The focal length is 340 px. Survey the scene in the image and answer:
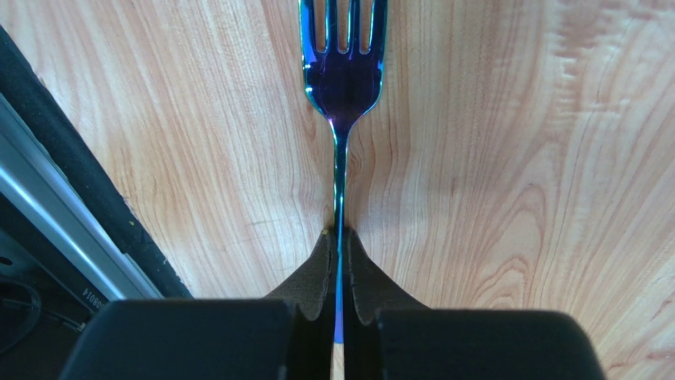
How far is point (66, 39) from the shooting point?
10.1 centimetres

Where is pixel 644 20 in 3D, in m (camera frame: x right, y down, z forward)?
(0.082, -0.047, 0.092)

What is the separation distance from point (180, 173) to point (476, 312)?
12.7cm

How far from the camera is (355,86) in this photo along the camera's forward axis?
10.4 centimetres

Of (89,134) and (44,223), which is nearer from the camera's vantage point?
(89,134)

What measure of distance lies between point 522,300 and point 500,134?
0.11 meters

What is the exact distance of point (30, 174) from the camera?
0.462 feet

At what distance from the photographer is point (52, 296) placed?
0.17m

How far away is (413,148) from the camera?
0.12 m

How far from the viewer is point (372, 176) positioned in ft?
0.43

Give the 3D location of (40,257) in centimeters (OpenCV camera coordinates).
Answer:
(-14.1, 3.0, 15.8)

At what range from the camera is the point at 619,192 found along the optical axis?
0.426 feet

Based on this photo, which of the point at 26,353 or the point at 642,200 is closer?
the point at 642,200

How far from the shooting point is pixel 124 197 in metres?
0.14

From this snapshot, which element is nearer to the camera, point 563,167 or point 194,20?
point 194,20

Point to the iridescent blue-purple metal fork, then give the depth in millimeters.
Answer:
[342, 79], 103 millimeters

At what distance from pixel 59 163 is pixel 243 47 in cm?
10.8

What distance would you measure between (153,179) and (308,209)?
63mm
